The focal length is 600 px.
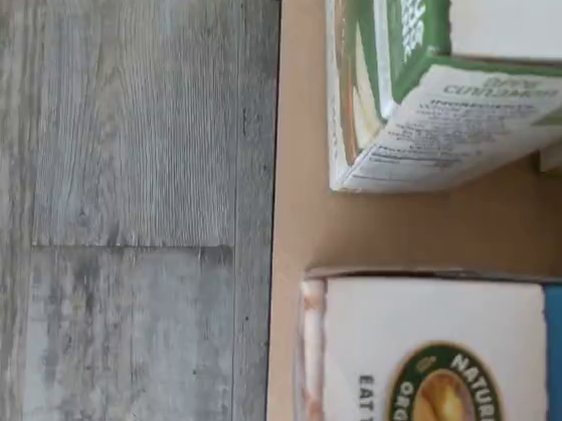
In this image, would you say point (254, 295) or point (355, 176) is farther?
point (254, 295)

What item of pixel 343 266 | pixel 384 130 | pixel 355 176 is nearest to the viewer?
pixel 384 130

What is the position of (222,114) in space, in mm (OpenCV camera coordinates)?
(-39, -65, 411)

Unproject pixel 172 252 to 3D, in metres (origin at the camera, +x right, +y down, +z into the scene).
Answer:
(-0.071, 0.028, 0.400)

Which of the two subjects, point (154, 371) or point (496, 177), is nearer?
point (496, 177)

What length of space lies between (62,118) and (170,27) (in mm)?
94

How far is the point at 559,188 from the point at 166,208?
0.239 m

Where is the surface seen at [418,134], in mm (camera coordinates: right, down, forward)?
(41, -23, 179)

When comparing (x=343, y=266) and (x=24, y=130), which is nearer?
(x=343, y=266)

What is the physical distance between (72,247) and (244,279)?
0.114 metres

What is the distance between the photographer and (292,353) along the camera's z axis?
0.313 meters

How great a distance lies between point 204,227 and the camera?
40.1cm

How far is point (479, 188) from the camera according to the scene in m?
0.324

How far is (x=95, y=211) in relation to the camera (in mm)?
404

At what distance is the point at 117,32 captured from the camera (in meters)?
0.419

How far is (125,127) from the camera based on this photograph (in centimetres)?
41.1

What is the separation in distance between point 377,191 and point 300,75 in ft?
0.251

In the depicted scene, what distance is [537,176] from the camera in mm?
326

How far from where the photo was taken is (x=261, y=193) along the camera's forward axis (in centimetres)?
40.3

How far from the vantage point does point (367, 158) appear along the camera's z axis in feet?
0.726

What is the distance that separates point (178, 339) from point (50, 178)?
0.445 feet

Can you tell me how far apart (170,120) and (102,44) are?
7.0 cm

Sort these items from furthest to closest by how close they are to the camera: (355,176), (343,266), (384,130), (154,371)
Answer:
(154,371), (343,266), (355,176), (384,130)
